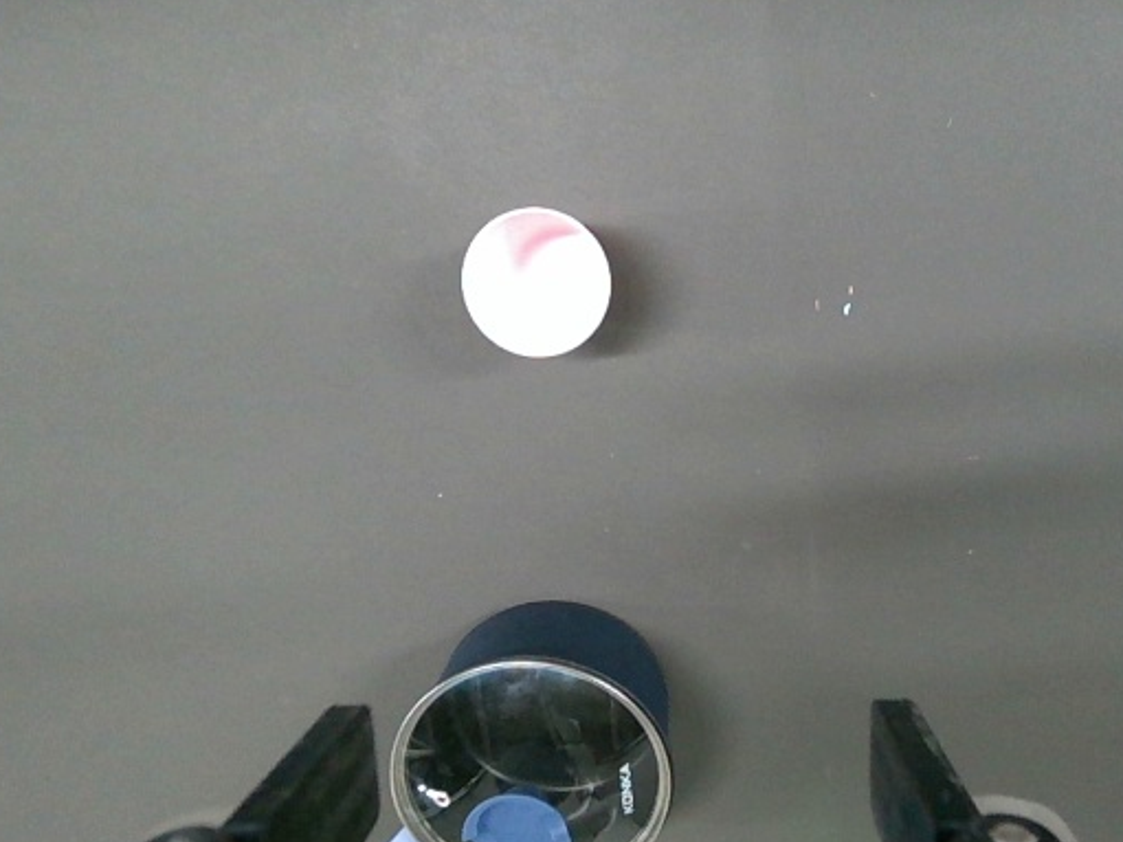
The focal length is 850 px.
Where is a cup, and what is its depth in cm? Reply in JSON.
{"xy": [537, 284], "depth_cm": 45.3}
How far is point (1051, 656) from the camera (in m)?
0.580
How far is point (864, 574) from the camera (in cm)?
56.5
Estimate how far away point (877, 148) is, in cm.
49.0
